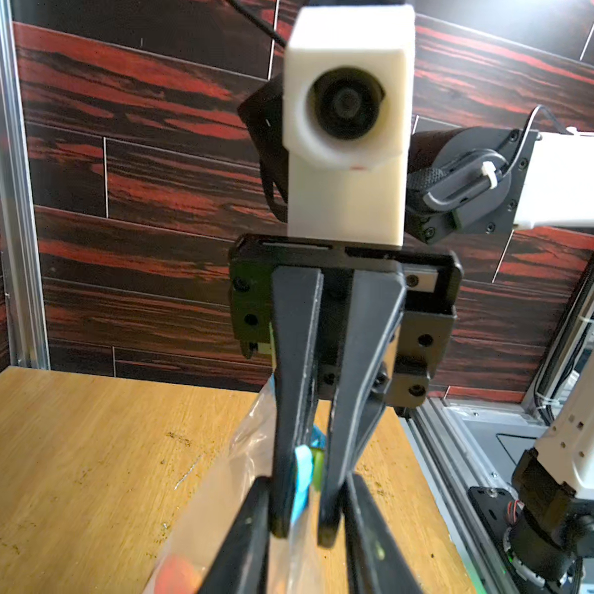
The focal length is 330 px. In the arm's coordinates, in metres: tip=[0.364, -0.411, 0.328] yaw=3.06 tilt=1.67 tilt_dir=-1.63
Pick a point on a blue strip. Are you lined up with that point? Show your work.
Blue strip: pixel (300, 479)
Where the gripper would land, going straight down: (301, 488)
Gap right in the picture ≈ 0.000 m
Gap up in the picture ≈ 0.002 m
Picture right, in the arm's axes = (cos(yaw), sin(yaw)) = (cos(3.06), sin(3.06)) = (-0.997, 0.082)
Picture up, in the arm's axes = (-sin(yaw), cos(yaw)) = (-0.082, -0.997)
Move = gap right · picture right + gap up · picture up = 0.000 · (-0.997, 0.082) + 0.002 · (-0.082, -0.997) = (0.000, -0.002) m
Goal = tip + move = (0.364, -0.411) + (0.000, -0.002) = (0.364, -0.413) m
Distance to move = √(0.000² + (-0.002)²) = 0.002 m
Lined up (within 0.02 m)? 0.002 < 0.02, so yes
